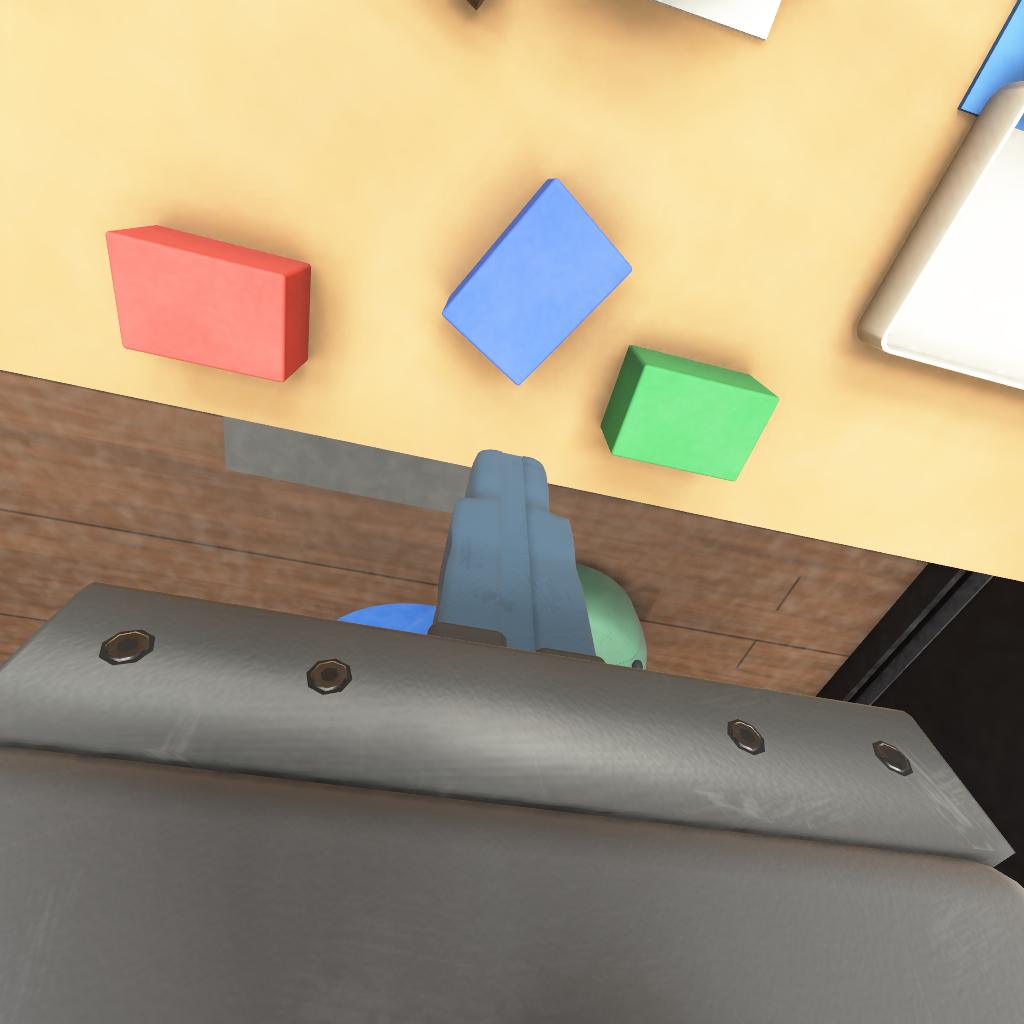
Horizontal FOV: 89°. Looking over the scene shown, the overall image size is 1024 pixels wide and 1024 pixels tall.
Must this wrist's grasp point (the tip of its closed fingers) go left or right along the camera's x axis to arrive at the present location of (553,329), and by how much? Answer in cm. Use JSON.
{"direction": "right", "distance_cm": 2.5}

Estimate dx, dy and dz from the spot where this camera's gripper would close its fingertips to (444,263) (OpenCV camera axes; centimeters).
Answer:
(-3.7, -13.6, 14.9)

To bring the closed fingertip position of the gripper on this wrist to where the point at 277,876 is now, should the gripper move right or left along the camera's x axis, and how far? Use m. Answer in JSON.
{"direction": "left", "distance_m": 0.016}

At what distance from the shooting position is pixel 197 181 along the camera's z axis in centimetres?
27.8

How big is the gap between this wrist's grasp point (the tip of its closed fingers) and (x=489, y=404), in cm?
20.6

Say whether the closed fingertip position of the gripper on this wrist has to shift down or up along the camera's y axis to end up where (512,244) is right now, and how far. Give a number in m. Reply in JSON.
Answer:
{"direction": "up", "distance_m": 0.124}

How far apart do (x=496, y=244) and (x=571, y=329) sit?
5.8 cm

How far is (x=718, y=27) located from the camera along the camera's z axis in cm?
24.8

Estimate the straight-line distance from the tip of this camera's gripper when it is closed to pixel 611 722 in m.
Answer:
0.10

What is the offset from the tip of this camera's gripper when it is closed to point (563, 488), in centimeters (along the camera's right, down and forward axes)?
(13.2, -5.1, 115.5)

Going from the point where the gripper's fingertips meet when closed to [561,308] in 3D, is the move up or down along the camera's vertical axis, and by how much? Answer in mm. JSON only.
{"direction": "up", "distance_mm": 99}

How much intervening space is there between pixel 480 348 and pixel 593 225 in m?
0.08

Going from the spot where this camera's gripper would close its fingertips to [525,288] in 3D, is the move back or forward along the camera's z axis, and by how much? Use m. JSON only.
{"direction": "forward", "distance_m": 0.115}

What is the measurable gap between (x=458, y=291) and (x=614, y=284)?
0.266 ft

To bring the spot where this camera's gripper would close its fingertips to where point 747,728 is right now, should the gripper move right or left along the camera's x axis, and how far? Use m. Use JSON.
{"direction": "right", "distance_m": 0.032}

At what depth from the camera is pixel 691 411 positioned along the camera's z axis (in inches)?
12.01

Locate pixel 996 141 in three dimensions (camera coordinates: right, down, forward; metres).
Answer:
(0.236, -0.180, 0.252)

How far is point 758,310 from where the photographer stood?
31.8cm

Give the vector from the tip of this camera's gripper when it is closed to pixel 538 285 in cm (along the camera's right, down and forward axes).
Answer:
(1.6, -10.8, 11.4)

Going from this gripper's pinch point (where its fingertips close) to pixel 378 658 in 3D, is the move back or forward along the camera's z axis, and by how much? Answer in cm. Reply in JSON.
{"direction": "back", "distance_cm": 9.2}
